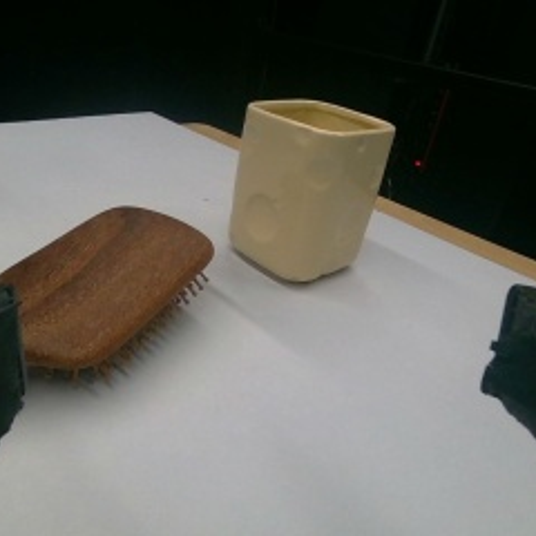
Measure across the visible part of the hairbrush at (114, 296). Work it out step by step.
True span ≈ 7.5 cm
Endpoints: (73, 228), (142, 343)
Apparent span = √((142 − 73)² + (343 − 228)²) = 134 px
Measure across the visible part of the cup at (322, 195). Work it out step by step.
True span ≈ 9.6 cm
Endpoints: (237, 174), (372, 208)
Apparent span = √((372 − 237)² + (208 − 174)²) = 139 px
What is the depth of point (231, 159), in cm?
57.7
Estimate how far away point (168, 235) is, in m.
0.273
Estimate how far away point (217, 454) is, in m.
0.211
